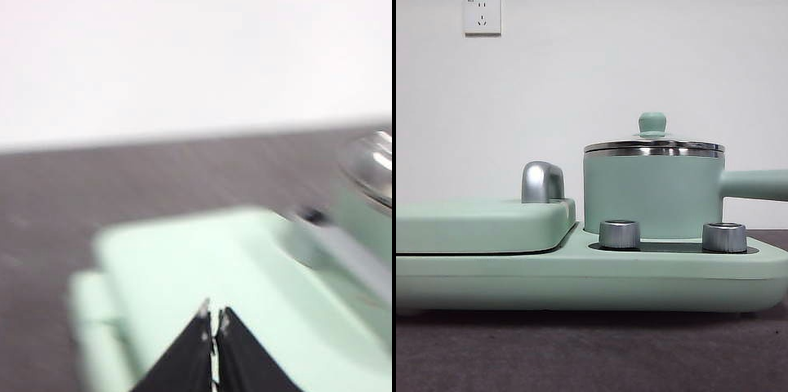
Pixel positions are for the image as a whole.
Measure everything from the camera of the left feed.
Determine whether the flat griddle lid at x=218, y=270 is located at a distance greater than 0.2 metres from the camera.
Yep.

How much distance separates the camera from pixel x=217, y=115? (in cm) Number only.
80.0

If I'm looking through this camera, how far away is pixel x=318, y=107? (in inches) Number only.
34.2

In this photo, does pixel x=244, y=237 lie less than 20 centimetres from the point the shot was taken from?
Nope.

